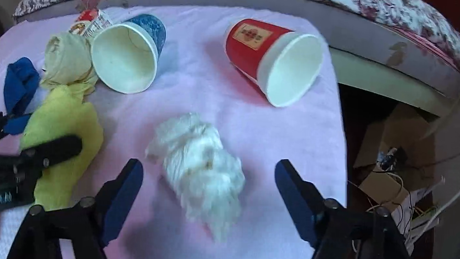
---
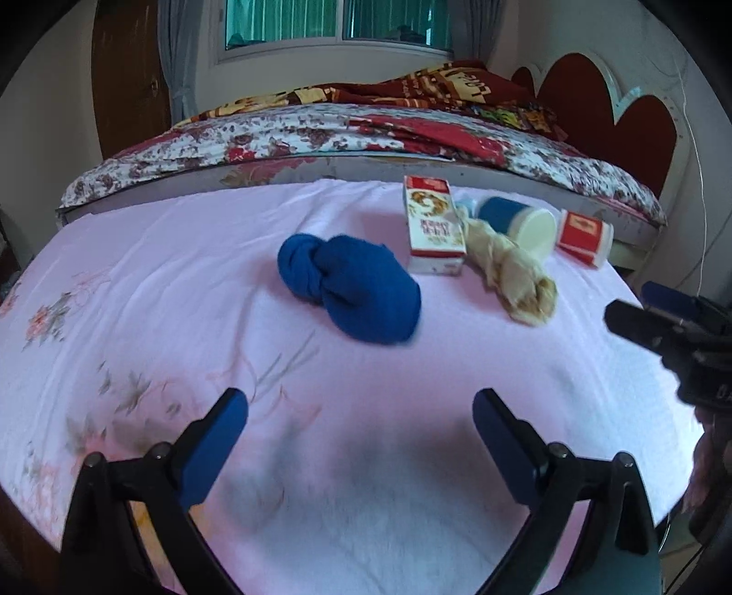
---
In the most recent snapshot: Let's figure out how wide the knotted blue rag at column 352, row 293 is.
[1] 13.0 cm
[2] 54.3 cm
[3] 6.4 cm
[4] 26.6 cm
3
